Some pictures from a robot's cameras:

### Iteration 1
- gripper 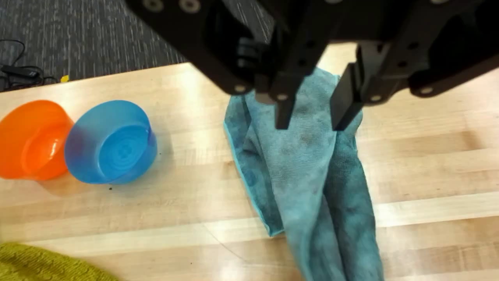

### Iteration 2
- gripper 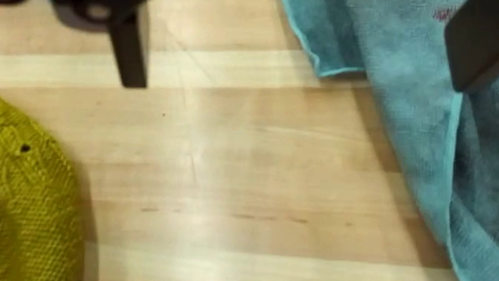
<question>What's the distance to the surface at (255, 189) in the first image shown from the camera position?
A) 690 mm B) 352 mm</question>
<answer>B)</answer>
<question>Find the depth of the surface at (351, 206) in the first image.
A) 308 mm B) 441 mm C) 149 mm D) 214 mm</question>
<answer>A)</answer>
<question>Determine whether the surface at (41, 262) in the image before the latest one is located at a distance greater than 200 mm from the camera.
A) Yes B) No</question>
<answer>A)</answer>
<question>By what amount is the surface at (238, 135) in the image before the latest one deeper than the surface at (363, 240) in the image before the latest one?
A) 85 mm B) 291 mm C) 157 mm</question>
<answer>A)</answer>
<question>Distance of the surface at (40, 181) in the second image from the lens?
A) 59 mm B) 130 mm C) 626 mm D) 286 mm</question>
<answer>D)</answer>
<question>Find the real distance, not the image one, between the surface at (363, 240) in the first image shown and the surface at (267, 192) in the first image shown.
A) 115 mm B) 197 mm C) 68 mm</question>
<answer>A)</answer>
